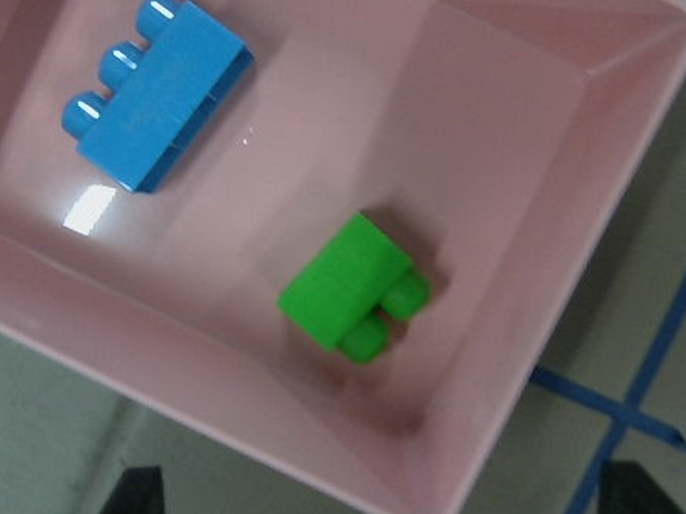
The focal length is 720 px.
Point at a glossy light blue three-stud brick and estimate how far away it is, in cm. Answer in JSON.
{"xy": [169, 85], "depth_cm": 35.6}
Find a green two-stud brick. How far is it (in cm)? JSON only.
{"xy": [360, 276], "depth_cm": 35.9}
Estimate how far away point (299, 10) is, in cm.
39.1
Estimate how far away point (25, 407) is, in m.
0.405
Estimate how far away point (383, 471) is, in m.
0.339
